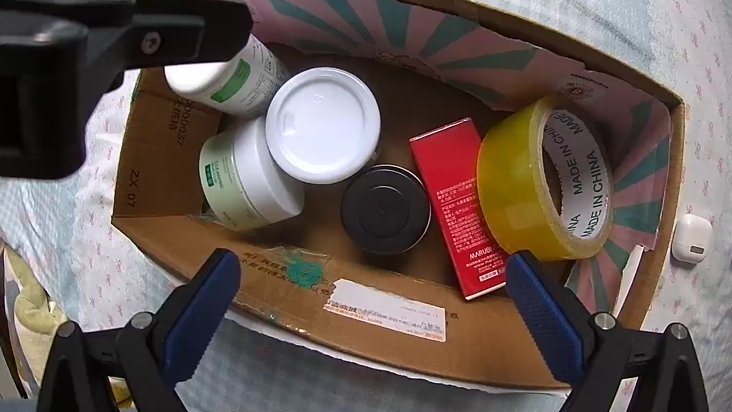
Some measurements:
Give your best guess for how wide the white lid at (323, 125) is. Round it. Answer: 7 cm or so.
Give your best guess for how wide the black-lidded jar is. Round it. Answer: 5 cm or so.
